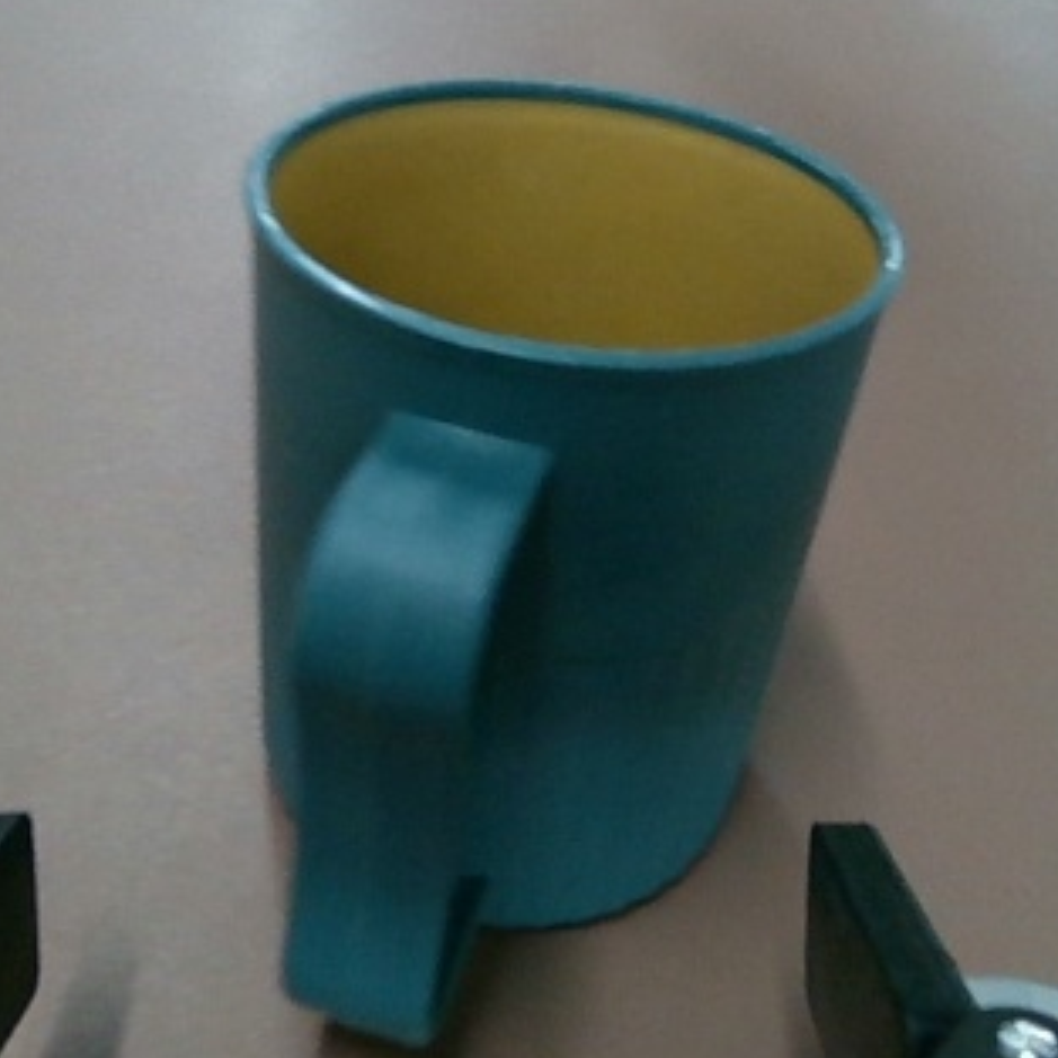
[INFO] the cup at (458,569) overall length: 0.119 m
